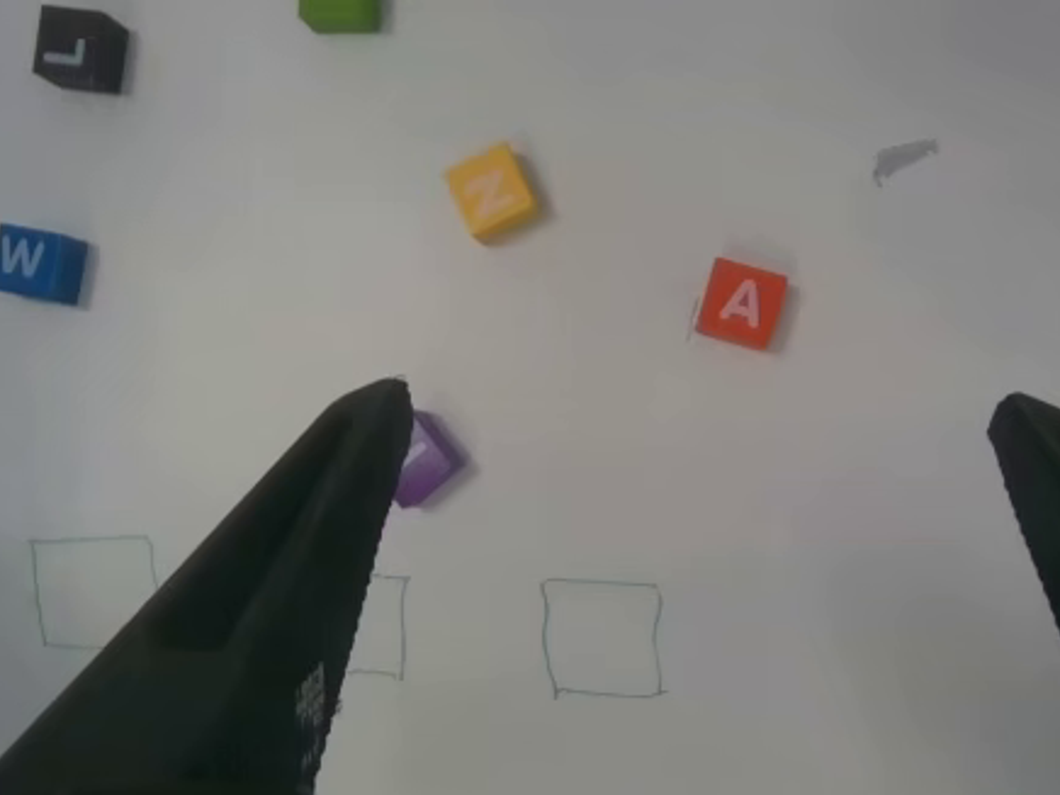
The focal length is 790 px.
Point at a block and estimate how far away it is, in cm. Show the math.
Pixel: (42, 258)
Edges: (32, 298), (45, 232)
Apparent size = sqrt((45 - 32)^2 + (298 - 232)^2) = 67 px
Real size: about 2.9 cm
Distance from the camera = focal length * real size / apparent size = 790 * 2.9 / 67 = 34.2 cm
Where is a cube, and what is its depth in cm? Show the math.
Pixel: (489, 185)
Edges: (475, 155), (510, 230)
Apparent size = sqrt((510 - 475)^2 + (230 - 155)^2) = 83 px
Real size: about 3.3 cm
Distance from the camera = focal length * real size / apparent size = 790 * 3.3 / 83 = 31.4 cm
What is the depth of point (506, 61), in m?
0.336
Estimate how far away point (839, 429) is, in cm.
32.5
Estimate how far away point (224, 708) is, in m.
0.070
